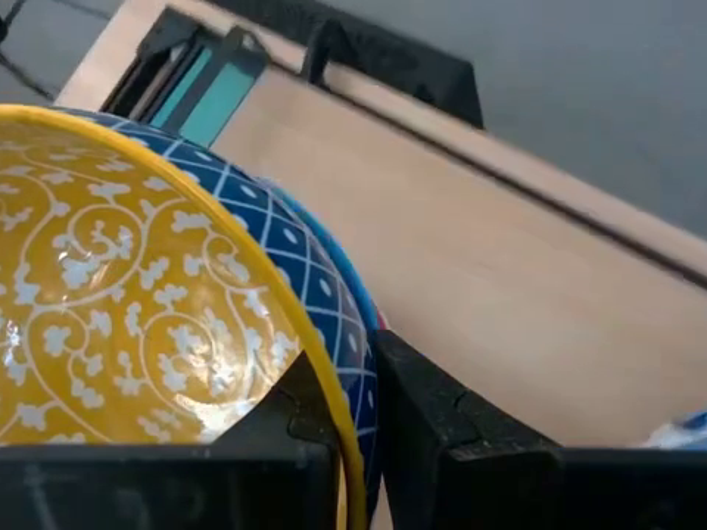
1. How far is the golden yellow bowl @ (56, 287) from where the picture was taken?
Maybe 12.9 centimeters.
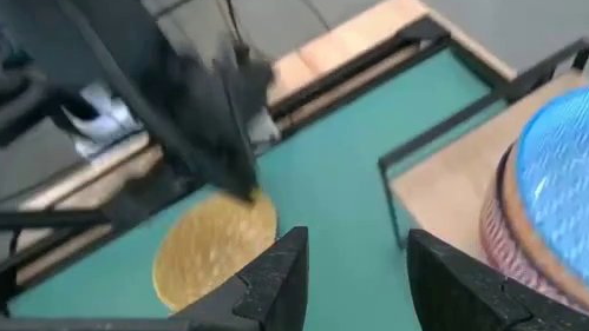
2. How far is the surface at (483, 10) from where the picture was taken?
Maybe 162.7 centimeters.
